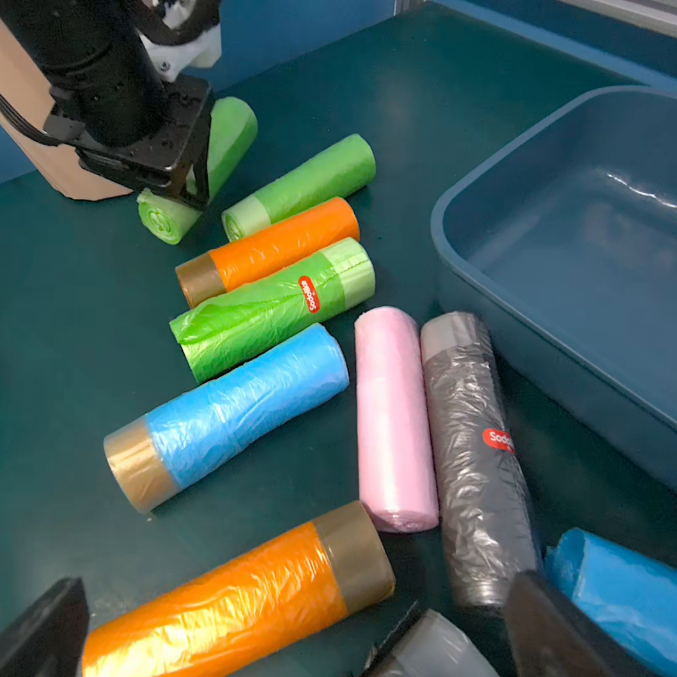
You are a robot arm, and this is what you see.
Should the gripper move right or left so that it ends up closer to the bright green roll at (x=238, y=323)?
left
From the camera's perspective, does the orange roll at (x=268, y=251) sit right or left of the hand?
left
